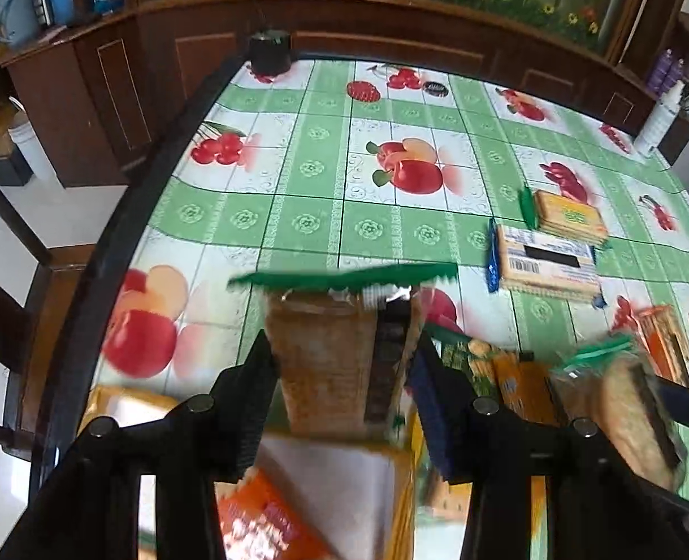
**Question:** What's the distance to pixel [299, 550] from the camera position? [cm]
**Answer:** 13.9 centimeters from the camera.

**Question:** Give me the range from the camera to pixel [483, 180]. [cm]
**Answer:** About 32.5 centimeters.

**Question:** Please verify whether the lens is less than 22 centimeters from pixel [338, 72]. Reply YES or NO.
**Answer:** NO

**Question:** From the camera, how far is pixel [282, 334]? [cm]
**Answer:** That's 10.0 centimeters.

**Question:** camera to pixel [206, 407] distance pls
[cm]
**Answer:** I'd estimate 7.5 centimeters.

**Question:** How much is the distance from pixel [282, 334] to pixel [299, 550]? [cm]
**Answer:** About 13.1 centimeters, straight-line.

